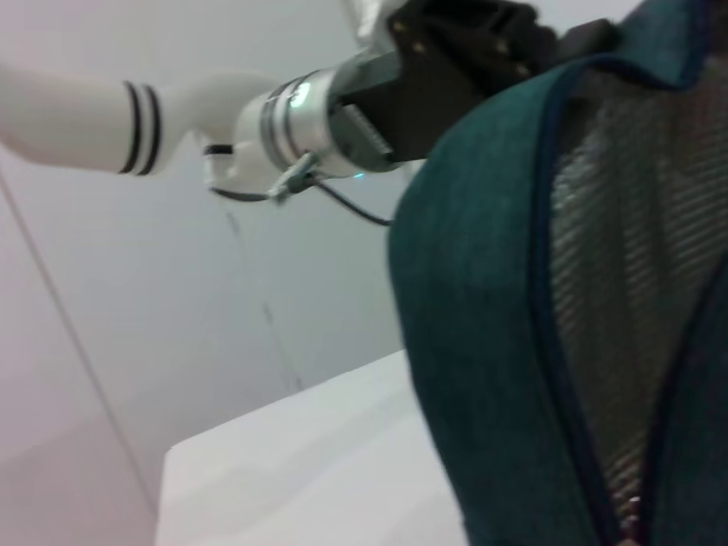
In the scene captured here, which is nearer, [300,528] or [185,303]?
[300,528]

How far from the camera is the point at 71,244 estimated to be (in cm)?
127.8

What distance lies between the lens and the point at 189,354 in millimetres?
1341

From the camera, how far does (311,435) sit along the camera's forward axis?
1.950 feet

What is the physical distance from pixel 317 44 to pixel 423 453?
38.95 inches

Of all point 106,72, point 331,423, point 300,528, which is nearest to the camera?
point 300,528

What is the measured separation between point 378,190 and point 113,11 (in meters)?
0.550

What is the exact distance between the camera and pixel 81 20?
123.4cm

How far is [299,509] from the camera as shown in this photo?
463mm

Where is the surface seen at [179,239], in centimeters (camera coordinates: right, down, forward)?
(-33.5, -6.0, 131.3)

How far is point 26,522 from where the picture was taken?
1329mm

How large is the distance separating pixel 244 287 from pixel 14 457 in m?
0.508

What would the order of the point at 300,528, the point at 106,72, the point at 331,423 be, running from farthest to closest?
the point at 106,72 → the point at 331,423 → the point at 300,528

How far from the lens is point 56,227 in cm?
127.0

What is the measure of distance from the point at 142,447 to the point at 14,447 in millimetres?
220

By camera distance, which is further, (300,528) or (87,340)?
(87,340)

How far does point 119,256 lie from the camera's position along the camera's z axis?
1296 mm

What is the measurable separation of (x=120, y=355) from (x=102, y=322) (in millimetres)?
68

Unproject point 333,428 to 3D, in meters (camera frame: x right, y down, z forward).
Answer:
(-0.025, 0.128, 0.593)

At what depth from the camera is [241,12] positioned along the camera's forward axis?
4.195 ft

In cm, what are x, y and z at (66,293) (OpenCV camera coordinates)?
(-52.5, 3.6, 128.6)

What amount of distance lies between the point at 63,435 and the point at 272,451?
2.886ft
